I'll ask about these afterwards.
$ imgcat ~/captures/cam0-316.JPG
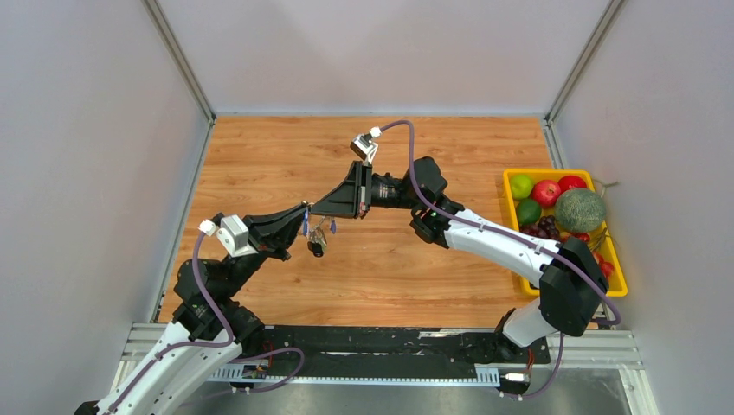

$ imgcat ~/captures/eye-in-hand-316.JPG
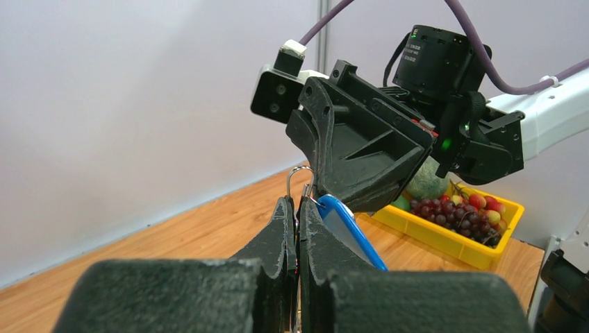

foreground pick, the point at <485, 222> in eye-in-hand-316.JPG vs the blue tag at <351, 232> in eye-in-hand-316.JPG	blue tag at <351, 232> in eye-in-hand-316.JPG
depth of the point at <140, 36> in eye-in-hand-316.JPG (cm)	60.6
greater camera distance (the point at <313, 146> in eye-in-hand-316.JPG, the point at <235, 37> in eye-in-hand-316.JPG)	point at <235, 37> in eye-in-hand-316.JPG
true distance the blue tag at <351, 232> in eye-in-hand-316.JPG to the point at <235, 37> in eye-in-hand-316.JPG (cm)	75.5
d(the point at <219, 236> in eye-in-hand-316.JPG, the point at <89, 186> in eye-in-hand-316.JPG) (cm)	28.8
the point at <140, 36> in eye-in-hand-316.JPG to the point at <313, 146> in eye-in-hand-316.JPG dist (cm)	58.1
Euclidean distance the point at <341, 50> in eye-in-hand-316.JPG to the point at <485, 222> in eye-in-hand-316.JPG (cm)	64.5
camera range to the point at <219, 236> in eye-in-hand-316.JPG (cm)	69.1
